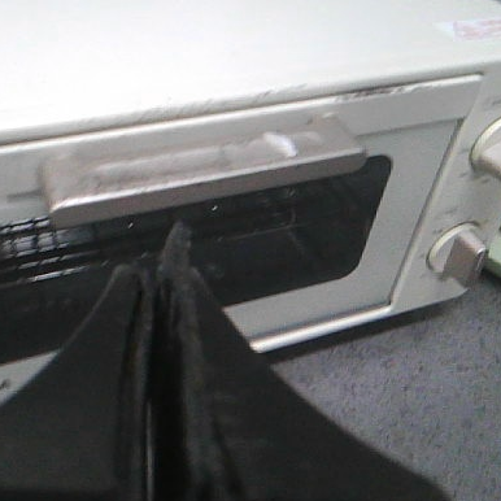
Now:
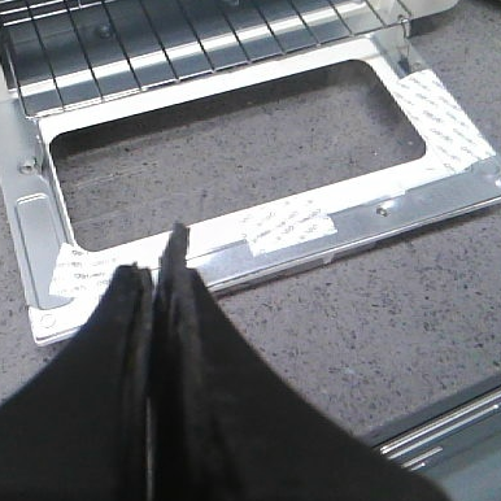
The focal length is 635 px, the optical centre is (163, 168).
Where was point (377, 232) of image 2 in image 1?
out of view
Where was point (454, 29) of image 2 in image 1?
[467, 316]
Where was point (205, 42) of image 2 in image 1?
hidden
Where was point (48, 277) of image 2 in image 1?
out of view
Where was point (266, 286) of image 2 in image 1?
out of view
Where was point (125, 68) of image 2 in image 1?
hidden
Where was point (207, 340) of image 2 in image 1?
on the gripper
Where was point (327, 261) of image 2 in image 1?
out of view
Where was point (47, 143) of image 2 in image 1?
out of view
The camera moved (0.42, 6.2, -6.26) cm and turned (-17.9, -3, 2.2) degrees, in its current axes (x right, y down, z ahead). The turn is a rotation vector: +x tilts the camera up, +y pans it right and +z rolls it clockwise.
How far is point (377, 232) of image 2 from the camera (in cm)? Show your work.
Match in image 1: out of view, so can't triangulate
Depth by eye ~ 35.3 cm
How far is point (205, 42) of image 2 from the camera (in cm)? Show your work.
Match in image 1: hidden, so can't triangulate
Depth by eye ~ 43.4 cm
